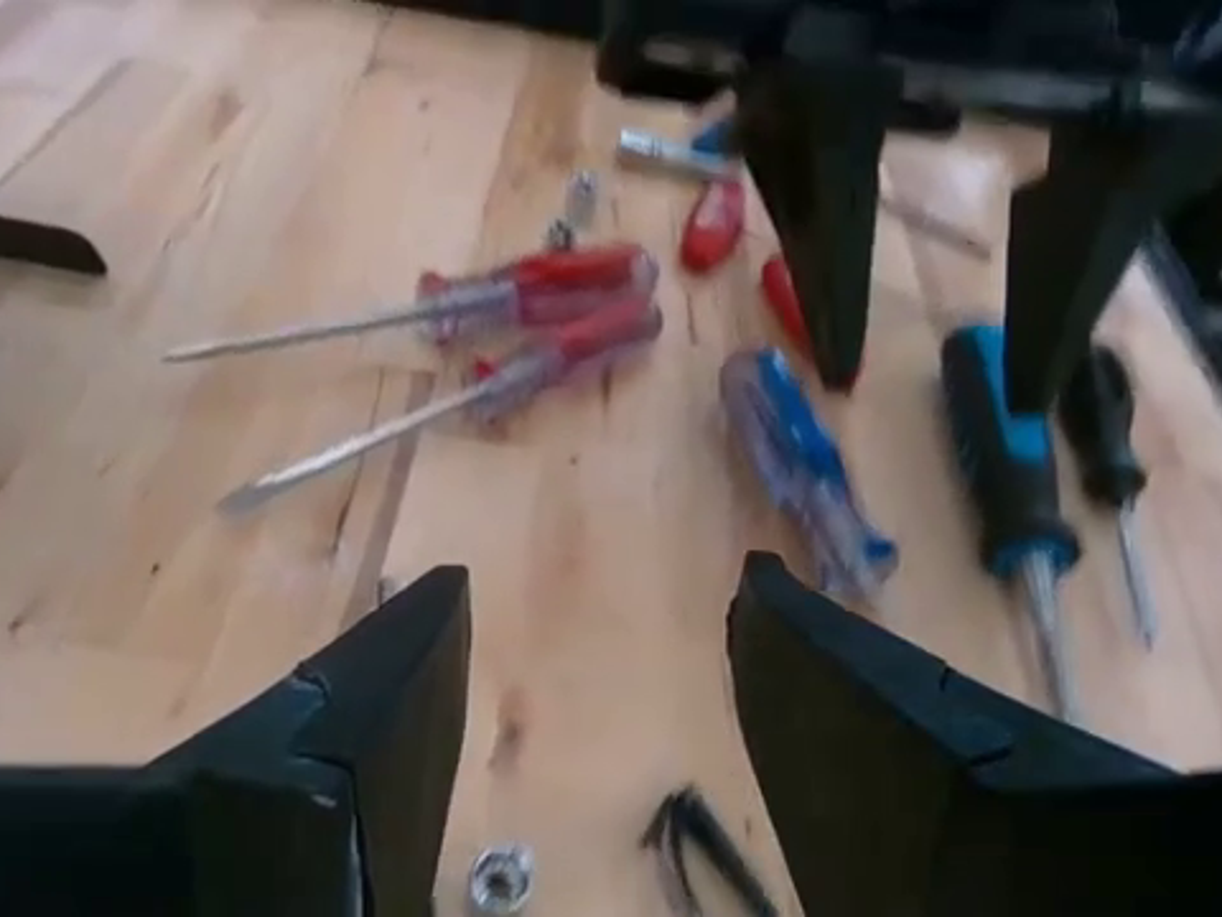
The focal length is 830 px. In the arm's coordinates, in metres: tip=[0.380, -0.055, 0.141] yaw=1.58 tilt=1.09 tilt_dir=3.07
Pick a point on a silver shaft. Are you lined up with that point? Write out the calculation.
Silver shaft: pixel (1126, 518)
Going straight down, the gripper lands at: (489, 893)
Error right in the image ~ 0.248 m
Error up in the image ~ 0.144 m
Image right, in the arm's axes = (cos(yaw), sin(yaw)) = (cos(1.58), sin(1.58)) = (-0.009, 1.000)
Image up, in the arm's axes = (-sin(yaw), cos(yaw)) = (-1.000, -0.009)
Move = error right * image right + error up * image up = 0.248 * (-0.009, 1.000) + 0.144 * (-1.000, -0.009) = (-0.146, 0.247) m
Target = tip + move = (0.380, -0.055) + (-0.146, 0.247) = (0.234, 0.192) m
Distance to move = sqrt((-0.146)**2 + 0.247**2) = 0.287 m
Lined up (within 0.02 m)? 0.287 >= 0.02, so no
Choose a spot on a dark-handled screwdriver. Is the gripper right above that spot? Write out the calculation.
Dark-handled screwdriver: pixel (1004, 441)
Going straight down, the gripper lands at: (489, 893)
Error right in the image ~ 0.187 m
Error up in the image ~ 0.156 m
Image right, in the arm's axes = (cos(yaw), sin(yaw)) = (cos(1.58), sin(1.58)) = (-0.009, 1.000)
Image up, in the arm's axes = (-sin(yaw), cos(yaw)) = (-1.000, -0.009)
Move = error right * image right + error up * image up = 0.187 * (-0.009, 1.000) + 0.156 * (-1.000, -0.009) = (-0.158, 0.186) m
Target = tip + move = (0.380, -0.055) + (-0.158, 0.186) = (0.222, 0.131) m
Distance to move = sqrt((-0.158)**2 + 0.186**2) = 0.244 m
Lined up (within 0.02 m)? 0.244 >= 0.02, so no
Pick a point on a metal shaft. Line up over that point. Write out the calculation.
Metal shaft: pixel (250, 495)
Going straight down, the gripper lands at: (489, 893)
Error right in the image ~ -0.087 m
Error up in the image ~ 0.126 m
Image right, in the arm's axes = (cos(yaw), sin(yaw)) = (cos(1.58), sin(1.58)) = (-0.009, 1.000)
Image up, in the arm's axes = (-sin(yaw), cos(yaw)) = (-1.000, -0.009)
Move = error right * image right + error up * image up = -0.087 * (-0.009, 1.000) + 0.126 * (-1.000, -0.009) = (-0.125, -0.088) m
Target = tip + move = (0.380, -0.055) + (-0.125, -0.088) = (0.255, -0.143) m
Distance to move = sqrt((-0.125)**2 + (-0.088)**2) = 0.153 m
Already lined up (within 0.02 m)? 0.153 >= 0.02, so no
